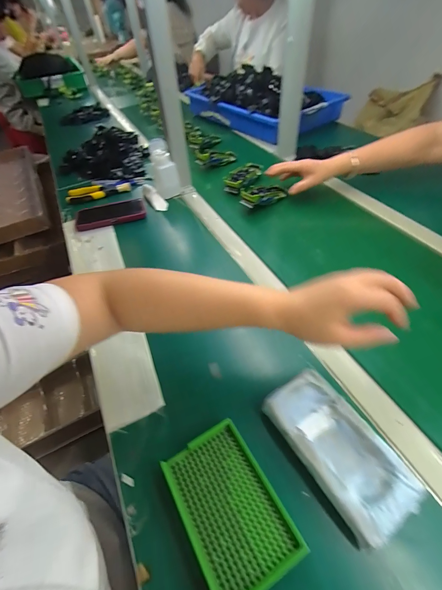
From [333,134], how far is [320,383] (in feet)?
3.27

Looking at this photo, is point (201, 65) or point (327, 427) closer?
point (327, 427)

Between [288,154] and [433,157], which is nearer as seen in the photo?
[433,157]

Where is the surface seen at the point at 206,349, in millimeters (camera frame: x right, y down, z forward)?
(-23, 88, 450)

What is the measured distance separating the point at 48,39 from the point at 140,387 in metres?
2.79

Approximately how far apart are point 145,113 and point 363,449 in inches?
53.05

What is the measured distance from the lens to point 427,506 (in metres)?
0.28

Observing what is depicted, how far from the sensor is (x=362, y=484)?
28.8cm

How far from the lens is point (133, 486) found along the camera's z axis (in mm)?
318

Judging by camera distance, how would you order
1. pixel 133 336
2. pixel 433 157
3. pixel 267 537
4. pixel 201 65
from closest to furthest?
pixel 267 537 → pixel 133 336 → pixel 433 157 → pixel 201 65

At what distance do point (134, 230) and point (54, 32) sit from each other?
87.53 inches

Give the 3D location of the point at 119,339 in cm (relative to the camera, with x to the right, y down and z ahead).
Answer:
(-15.3, 6.7, 42.1)

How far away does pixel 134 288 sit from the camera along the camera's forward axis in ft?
1.06

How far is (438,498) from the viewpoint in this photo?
0.29 metres

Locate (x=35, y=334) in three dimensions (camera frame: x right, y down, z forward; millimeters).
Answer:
(-165, 35, 249)

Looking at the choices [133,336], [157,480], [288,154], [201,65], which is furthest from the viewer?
[201,65]

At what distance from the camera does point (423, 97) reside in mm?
1206

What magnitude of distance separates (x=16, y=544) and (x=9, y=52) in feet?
7.89

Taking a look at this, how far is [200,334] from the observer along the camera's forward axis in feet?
1.47

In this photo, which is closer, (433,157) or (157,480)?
(157,480)

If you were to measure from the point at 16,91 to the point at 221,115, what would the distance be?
1.31 metres

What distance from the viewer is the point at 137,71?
1761 millimetres

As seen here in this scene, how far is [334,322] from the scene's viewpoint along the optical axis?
0.917 ft
